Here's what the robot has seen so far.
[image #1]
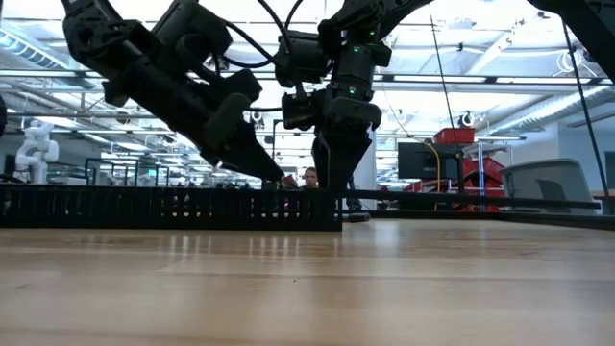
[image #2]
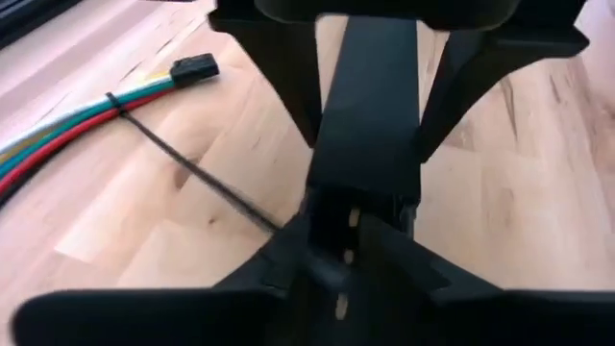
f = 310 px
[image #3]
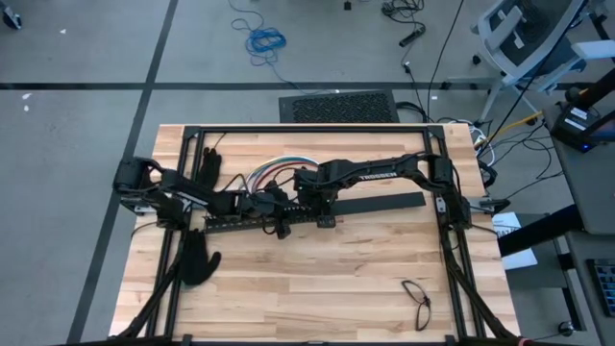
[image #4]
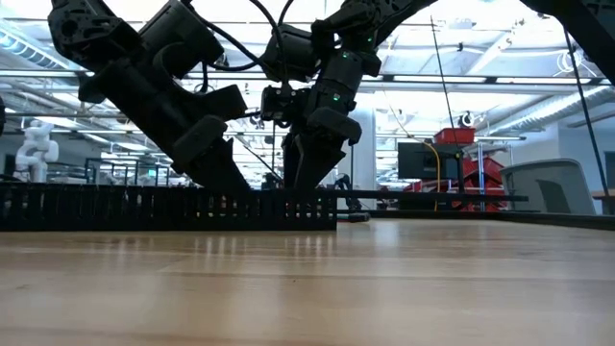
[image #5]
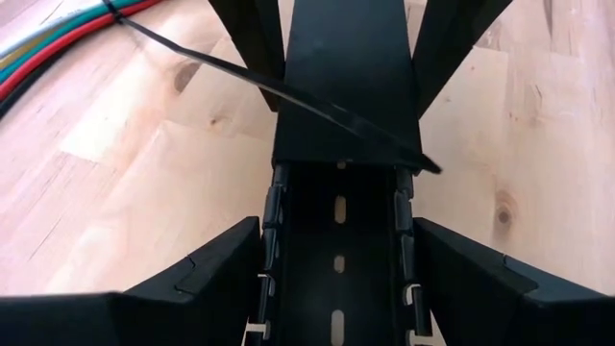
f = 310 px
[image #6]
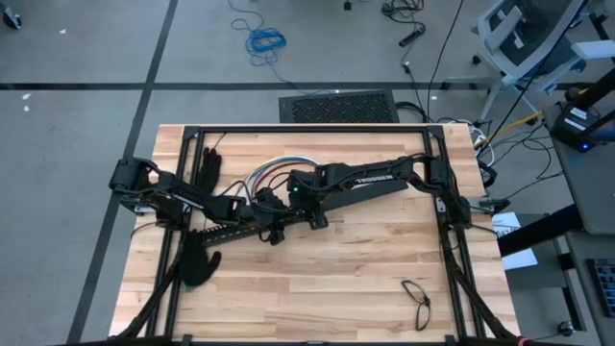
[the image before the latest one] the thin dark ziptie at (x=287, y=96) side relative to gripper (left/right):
left
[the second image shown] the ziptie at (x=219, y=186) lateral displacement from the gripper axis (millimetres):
67 left
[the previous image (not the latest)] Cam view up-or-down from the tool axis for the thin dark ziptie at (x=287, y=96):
up
